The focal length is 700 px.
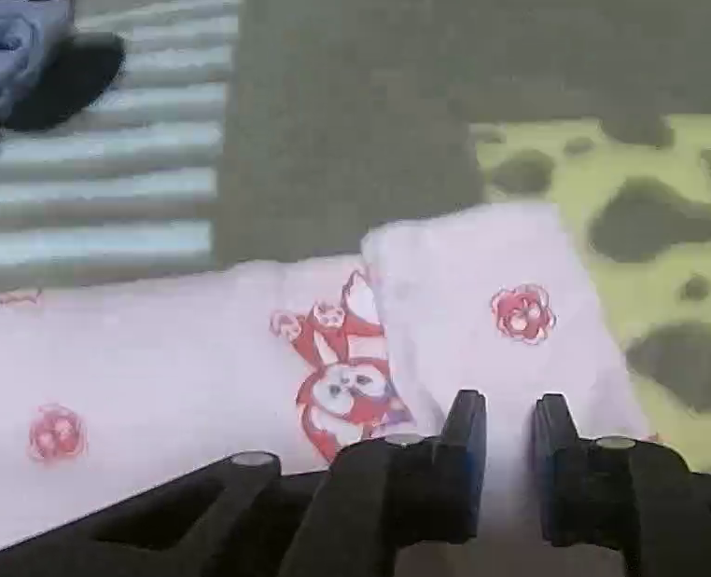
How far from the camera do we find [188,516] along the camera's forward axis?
0.088 metres

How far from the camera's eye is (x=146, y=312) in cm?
17.0

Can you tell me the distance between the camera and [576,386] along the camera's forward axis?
149 millimetres

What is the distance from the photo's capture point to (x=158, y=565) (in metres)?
0.071

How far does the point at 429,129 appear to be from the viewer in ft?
0.718

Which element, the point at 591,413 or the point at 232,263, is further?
the point at 232,263

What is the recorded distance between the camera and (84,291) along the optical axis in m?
0.176

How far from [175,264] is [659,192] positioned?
0.145 m

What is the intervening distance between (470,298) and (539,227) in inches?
1.21

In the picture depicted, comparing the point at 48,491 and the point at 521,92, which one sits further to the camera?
the point at 521,92

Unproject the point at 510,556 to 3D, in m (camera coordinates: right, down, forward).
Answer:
(0.028, 0.053, 0.126)

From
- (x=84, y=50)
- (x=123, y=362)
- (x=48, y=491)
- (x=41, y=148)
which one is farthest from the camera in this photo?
(x=84, y=50)

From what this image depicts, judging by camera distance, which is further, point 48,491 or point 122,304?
point 122,304

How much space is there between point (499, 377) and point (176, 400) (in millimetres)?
73

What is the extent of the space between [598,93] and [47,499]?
0.216 m

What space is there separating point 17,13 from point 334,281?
0.175 meters

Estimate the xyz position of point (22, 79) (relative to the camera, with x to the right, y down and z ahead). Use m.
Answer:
(-0.132, -0.076, 0.238)

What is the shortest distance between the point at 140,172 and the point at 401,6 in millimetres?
135

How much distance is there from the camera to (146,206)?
0.649 ft

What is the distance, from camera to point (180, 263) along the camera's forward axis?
0.184m

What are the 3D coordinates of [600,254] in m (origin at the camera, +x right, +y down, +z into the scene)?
(0.068, -0.009, 0.184)

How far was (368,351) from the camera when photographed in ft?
0.519

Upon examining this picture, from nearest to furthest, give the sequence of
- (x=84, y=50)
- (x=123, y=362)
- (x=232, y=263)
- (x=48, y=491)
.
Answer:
1. (x=48, y=491)
2. (x=123, y=362)
3. (x=232, y=263)
4. (x=84, y=50)
